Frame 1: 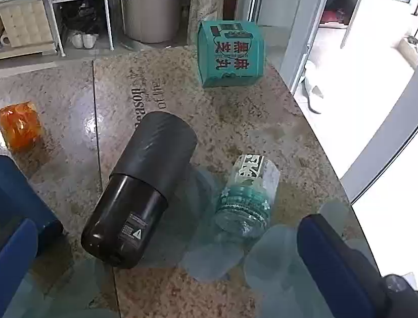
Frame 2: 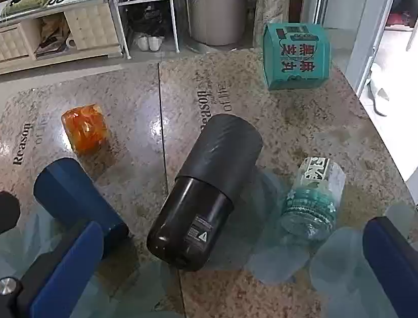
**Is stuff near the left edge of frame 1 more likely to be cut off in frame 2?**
No

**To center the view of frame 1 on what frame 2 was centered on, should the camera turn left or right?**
Left

